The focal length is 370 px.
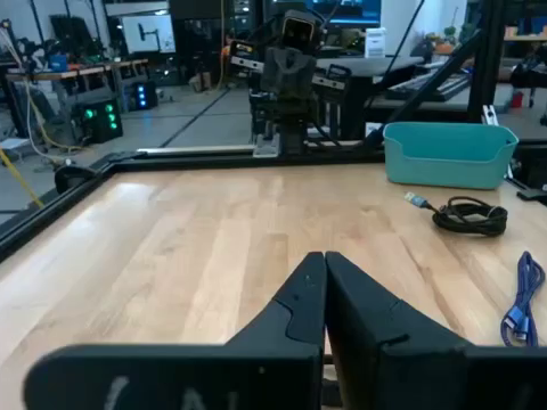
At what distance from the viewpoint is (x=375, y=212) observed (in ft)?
1.727

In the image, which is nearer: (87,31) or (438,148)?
(438,148)

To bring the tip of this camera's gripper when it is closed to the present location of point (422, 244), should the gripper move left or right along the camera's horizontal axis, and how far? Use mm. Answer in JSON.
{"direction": "right", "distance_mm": 166}

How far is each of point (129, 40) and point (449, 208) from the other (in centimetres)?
564.0

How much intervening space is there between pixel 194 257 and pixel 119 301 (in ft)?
0.318

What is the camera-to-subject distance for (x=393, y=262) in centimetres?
40.6

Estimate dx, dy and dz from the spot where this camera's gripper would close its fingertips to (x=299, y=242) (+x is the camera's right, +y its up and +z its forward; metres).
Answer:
(0.018, -0.026, 0.353)

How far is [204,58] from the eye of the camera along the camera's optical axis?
576.0 cm

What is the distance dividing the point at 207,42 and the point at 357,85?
17.431 feet

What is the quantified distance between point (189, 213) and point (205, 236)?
82mm

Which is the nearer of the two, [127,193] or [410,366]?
[410,366]

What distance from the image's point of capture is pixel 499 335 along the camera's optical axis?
29.7 cm

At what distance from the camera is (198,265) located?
0.422 metres

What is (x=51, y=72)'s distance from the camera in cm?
402.1

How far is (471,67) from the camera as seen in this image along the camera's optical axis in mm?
763

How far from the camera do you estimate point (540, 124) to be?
13.711ft

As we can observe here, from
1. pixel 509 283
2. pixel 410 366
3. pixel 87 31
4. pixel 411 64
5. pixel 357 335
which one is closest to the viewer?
pixel 410 366

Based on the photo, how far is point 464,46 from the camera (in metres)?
0.647

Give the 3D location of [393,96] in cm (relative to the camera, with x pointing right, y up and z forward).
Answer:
(32.6, 29.5, 98.8)

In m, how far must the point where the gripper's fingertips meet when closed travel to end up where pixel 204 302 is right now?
0.276

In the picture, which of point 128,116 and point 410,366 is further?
point 128,116

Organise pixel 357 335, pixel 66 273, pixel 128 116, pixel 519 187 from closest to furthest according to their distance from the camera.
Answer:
pixel 357 335 → pixel 66 273 → pixel 519 187 → pixel 128 116

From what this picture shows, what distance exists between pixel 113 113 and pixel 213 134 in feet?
4.363

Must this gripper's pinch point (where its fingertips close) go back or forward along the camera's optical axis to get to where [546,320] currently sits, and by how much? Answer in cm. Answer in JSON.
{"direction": "forward", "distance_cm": 20.0}

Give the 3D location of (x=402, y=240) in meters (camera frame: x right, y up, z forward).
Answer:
(0.159, -0.044, 0.447)

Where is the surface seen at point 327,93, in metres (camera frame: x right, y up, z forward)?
(0.085, 0.173, 0.573)

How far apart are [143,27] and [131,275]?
18.509 feet
